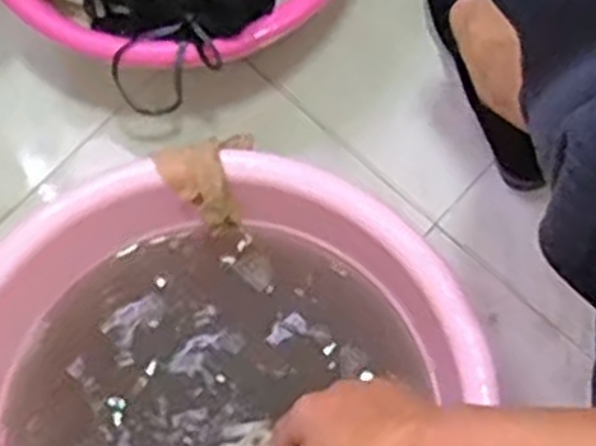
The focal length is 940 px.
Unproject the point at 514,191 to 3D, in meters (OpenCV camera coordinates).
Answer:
(0.199, -0.028, 0.855)

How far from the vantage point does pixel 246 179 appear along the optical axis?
747 millimetres

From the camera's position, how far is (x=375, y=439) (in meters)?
0.483

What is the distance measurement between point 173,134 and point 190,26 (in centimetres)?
15.0

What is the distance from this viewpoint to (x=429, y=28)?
3.004 ft

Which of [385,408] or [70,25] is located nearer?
[385,408]

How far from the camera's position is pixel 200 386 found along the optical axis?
29.84 inches

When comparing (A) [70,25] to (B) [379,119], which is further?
(B) [379,119]

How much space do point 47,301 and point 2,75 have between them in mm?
268

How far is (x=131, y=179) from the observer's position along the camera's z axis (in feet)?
2.507

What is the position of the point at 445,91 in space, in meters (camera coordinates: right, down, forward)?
(0.140, -0.124, 0.894)

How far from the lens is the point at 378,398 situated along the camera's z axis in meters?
0.521

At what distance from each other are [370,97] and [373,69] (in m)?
0.028

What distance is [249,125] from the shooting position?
0.905 metres

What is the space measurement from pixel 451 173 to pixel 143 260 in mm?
292

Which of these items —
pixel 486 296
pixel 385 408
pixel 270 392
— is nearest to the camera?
pixel 385 408

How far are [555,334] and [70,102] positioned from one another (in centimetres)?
49.9

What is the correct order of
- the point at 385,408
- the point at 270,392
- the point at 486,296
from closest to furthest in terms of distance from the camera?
the point at 385,408, the point at 270,392, the point at 486,296

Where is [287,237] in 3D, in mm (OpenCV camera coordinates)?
(-8, 12, 786)

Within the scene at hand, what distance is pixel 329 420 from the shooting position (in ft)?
1.661

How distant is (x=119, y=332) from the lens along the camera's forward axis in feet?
2.583

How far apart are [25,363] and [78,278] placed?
3.11 inches

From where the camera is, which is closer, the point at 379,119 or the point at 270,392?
the point at 270,392
